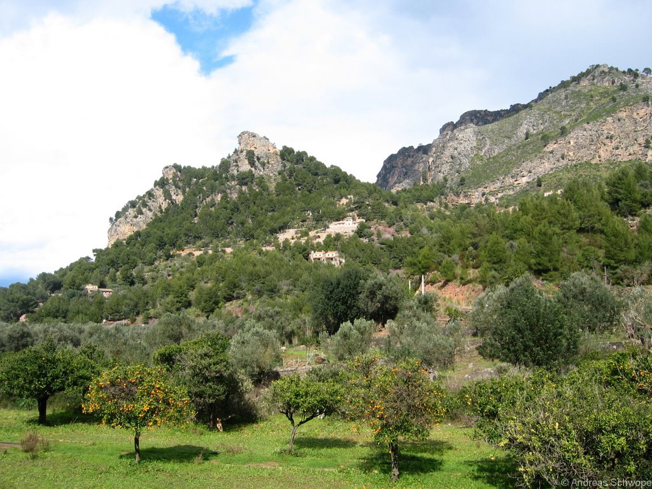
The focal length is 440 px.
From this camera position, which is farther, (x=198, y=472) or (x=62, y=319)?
(x=62, y=319)

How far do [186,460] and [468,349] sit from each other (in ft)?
85.7

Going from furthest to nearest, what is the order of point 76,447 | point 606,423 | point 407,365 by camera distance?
point 76,447
point 407,365
point 606,423

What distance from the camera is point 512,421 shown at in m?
10.9

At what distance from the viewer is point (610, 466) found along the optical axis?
29.9ft

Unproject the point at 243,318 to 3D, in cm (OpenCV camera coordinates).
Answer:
(-1095, 976, 5906)

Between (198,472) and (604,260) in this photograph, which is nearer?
(198,472)

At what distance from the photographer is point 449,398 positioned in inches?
650

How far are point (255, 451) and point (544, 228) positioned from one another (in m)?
46.3

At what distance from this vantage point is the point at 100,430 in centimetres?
2347

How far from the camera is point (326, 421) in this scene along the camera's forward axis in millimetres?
27000

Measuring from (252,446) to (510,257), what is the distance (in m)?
43.0

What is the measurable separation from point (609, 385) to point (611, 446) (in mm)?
7203

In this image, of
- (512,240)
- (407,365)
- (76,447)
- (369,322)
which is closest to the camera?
(407,365)

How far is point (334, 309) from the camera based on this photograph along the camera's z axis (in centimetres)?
5147

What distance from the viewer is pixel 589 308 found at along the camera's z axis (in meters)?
36.4

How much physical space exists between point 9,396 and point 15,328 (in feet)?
72.7

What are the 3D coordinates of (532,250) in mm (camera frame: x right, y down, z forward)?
(24554, 719, 52875)

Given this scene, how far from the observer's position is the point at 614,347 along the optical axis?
99.1 feet

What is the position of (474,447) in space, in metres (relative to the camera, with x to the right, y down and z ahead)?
(6.38, 8.72, 19.08)

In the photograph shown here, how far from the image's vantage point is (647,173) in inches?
2502

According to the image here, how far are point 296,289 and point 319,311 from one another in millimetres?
19051

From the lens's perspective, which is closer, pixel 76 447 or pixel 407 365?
pixel 407 365
